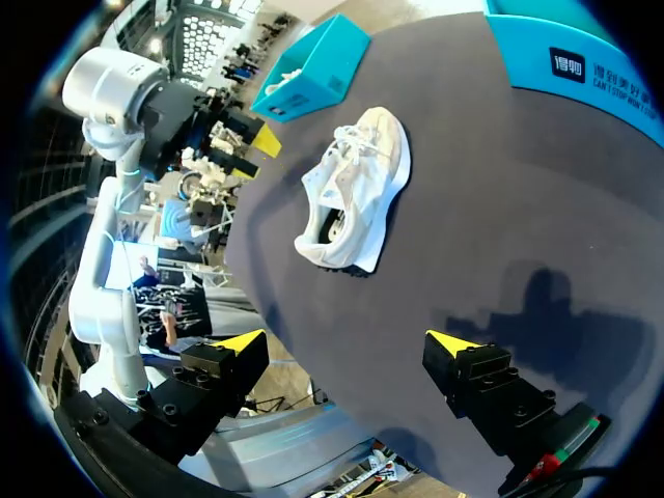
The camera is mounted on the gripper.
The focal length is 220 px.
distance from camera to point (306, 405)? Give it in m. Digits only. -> 1.593
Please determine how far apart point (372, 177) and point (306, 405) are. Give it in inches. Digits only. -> 78.2
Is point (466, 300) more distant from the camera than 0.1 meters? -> yes
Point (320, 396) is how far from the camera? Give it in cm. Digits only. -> 98.2
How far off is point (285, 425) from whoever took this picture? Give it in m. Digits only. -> 0.503
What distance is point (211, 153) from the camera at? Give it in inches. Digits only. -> 8.8
